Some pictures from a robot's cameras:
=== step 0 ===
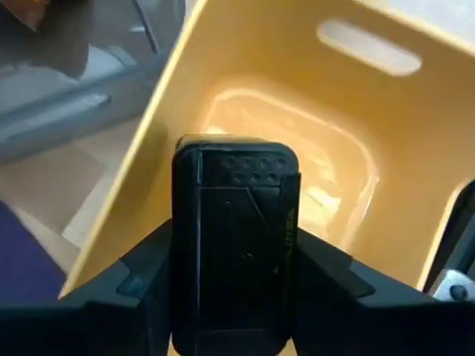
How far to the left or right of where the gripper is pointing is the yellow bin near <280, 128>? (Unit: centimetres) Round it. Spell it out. Right by four centimetres.
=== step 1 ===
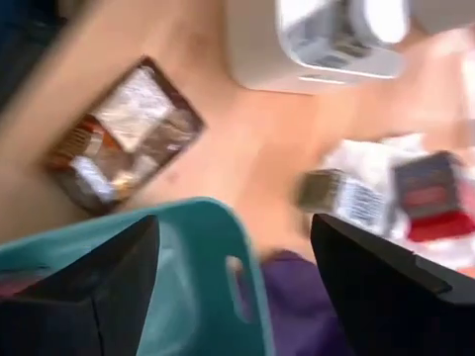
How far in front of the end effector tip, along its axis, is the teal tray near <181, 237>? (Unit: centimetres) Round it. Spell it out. Thirteen centimetres.
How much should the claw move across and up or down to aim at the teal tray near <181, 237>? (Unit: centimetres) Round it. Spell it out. Left by three centimetres, down by eight centimetres.
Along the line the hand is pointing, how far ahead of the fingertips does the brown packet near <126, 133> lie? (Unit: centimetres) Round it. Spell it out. Fourteen centimetres.
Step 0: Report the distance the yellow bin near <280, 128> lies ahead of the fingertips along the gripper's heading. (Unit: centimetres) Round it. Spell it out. Ten centimetres.
